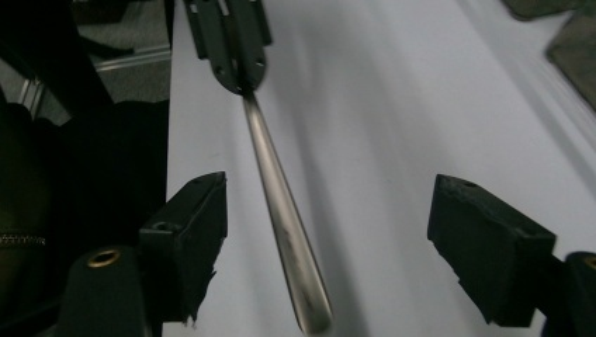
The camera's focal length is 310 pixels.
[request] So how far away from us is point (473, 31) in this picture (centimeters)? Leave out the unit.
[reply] 22.4
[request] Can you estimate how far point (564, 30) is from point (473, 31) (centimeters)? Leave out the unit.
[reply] 5.2
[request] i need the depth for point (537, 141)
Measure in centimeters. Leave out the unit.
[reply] 17.9
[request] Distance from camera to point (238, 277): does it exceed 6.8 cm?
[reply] yes
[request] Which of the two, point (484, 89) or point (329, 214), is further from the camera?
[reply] point (484, 89)
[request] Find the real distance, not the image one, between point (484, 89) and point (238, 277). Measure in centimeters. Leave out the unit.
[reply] 19.1
